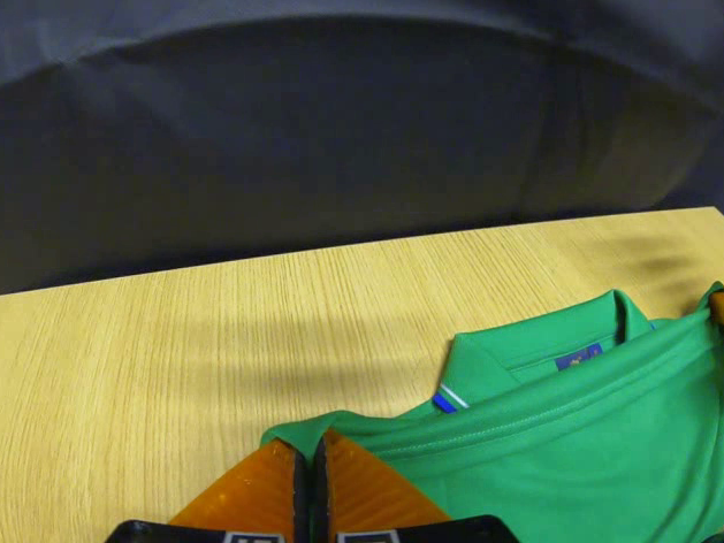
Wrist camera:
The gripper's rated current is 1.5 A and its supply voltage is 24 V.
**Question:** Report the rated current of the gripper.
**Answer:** The gripper's rated current is 1.5 A.

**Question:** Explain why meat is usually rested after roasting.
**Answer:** Resting lets the juices redistribute so that less is lost when the meat is cut.

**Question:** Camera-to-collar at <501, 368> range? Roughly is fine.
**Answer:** 21 centimetres.

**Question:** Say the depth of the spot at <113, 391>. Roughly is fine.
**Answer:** 18 centimetres.

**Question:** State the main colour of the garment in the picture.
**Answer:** The garment is green.

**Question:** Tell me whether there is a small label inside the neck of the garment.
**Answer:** Yes, there is a small label inside the neck.

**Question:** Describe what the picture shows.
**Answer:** A gripper with orange fingers pinches a green collared garment over a light wood-grain surface, with dark material behind it.

